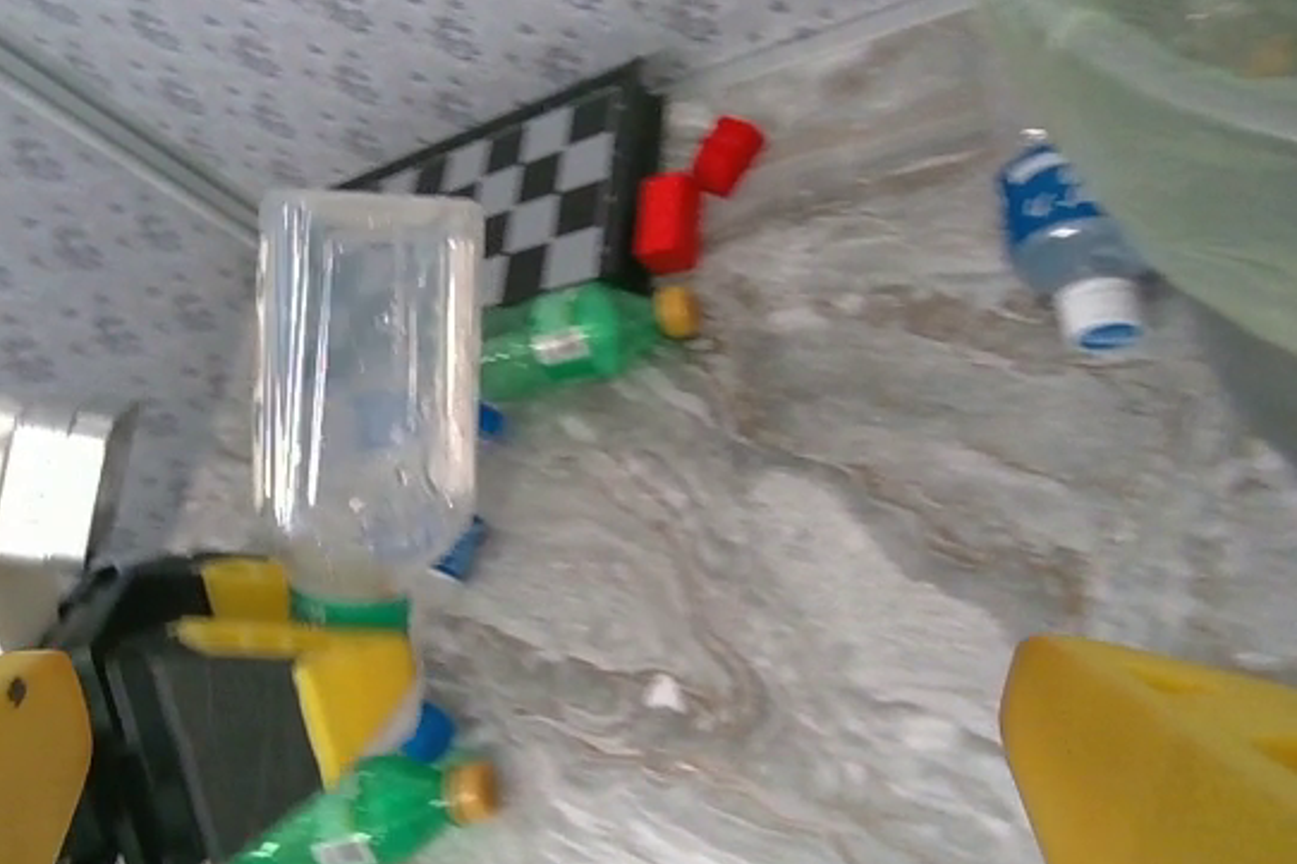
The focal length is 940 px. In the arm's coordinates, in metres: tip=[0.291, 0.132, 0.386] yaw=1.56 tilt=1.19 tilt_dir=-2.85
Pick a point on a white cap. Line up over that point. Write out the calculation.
White cap: pixel (1097, 309)
Spot straight below the gripper: below the image
Offset right in the image ~ 0.063 m
Offset up in the image ~ 0.217 m
Image right, in the arm's axes = (cos(yaw), sin(yaw)) = (cos(1.56), sin(1.56)) = (0.011, 1.000)
Image up, in the arm's axes = (-sin(yaw), cos(yaw)) = (-1.000, 0.011)
Move = offset right * image right + offset up * image up = 0.063 * (0.011, 1.000) + 0.217 * (-1.000, 0.011) = (-0.216, 0.065) m
Target = tip + move = (0.291, 0.132) + (-0.216, 0.065) = (0.075, 0.197) m
Distance to move = sqrt((-0.216)**2 + 0.065**2) = 0.226 m
Lined up to begin with (within 0.02 m)? 0.226 >= 0.02, so no
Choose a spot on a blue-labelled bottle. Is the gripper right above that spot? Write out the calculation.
Blue-labelled bottle: pixel (1070, 252)
Spot straight below the gripper: below the image
Offset right in the image ~ 0.062 m
Offset up in the image ~ 0.245 m
Image right, in the arm's axes = (cos(yaw), sin(yaw)) = (cos(1.56), sin(1.56)) = (0.011, 1.000)
Image up, in the arm's axes = (-sin(yaw), cos(yaw)) = (-1.000, 0.011)
Move = offset right * image right + offset up * image up = 0.062 * (0.011, 1.000) + 0.245 * (-1.000, 0.011) = (-0.244, 0.065) m
Target = tip + move = (0.291, 0.132) + (-0.244, 0.065) = (0.047, 0.197) m
Distance to move = sqrt((-0.244)**2 + 0.065**2) = 0.253 m
Lined up (within 0.02 m)? 0.253 >= 0.02, so no
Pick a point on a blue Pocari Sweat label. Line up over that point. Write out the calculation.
Blue Pocari Sweat label: pixel (1044, 197)
Spot straight below the gripper: below the image
Offset right in the image ~ 0.063 m
Offset up in the image ~ 0.268 m
Image right, in the arm's axes = (cos(yaw), sin(yaw)) = (cos(1.56), sin(1.56)) = (0.011, 1.000)
Image up, in the arm's axes = (-sin(yaw), cos(yaw)) = (-1.000, 0.011)
Move = offset right * image right + offset up * image up = 0.063 * (0.011, 1.000) + 0.268 * (-1.000, 0.011) = (-0.267, 0.066) m
Target = tip + move = (0.291, 0.132) + (-0.267, 0.066) = (0.024, 0.198) m
Distance to move = sqrt((-0.267)**2 + 0.066**2) = 0.275 m
Lined up to begin with (within 0.02 m)? 0.275 >= 0.02, so no
